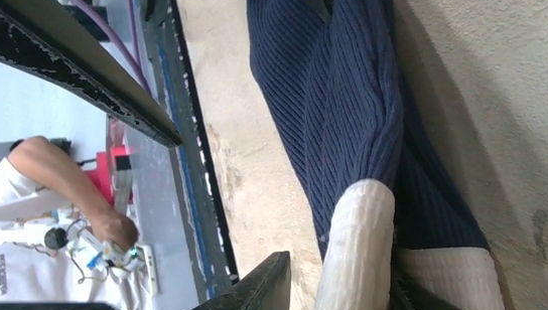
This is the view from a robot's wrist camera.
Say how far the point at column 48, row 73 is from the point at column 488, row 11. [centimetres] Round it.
11 centimetres

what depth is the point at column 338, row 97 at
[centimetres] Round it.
13 centimetres

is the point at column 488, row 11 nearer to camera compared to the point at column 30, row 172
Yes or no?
yes

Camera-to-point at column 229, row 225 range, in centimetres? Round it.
33 centimetres

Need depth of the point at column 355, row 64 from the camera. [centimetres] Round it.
12 centimetres

